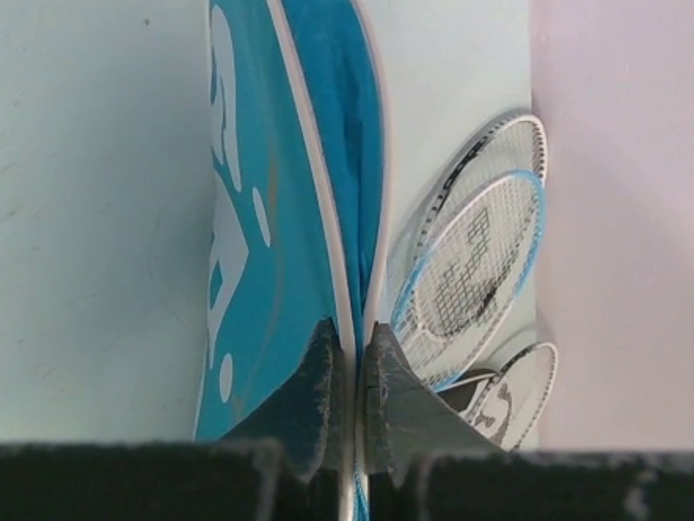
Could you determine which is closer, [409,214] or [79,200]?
[79,200]

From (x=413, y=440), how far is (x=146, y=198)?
265mm

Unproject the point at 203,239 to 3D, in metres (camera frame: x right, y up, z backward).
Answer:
(-0.081, 0.012, -0.350)

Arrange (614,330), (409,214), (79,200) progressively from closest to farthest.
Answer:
(79,200) < (409,214) < (614,330)

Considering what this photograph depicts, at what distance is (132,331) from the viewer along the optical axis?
336 millimetres

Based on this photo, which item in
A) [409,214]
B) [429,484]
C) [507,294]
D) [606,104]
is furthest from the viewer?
[507,294]

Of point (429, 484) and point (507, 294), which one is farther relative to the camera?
point (507, 294)

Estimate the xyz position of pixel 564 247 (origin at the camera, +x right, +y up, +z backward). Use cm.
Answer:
(25.1, 1.5, -70.0)

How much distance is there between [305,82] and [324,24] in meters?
0.017

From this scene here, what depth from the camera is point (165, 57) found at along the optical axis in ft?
0.965

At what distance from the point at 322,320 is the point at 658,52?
471mm

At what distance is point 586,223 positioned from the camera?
25.85 inches

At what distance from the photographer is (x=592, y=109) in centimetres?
56.1

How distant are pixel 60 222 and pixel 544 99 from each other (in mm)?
465

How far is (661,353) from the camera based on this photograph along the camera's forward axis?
706mm

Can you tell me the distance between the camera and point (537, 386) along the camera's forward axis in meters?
0.850

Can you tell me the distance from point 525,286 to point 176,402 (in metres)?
0.493

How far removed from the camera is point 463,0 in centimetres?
45.3

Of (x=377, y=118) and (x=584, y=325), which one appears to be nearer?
(x=377, y=118)

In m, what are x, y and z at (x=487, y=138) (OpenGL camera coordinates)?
(0.124, 0.107, -0.537)

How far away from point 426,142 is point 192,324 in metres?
0.232

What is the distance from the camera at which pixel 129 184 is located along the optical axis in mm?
304

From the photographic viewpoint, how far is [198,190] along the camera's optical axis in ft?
1.104
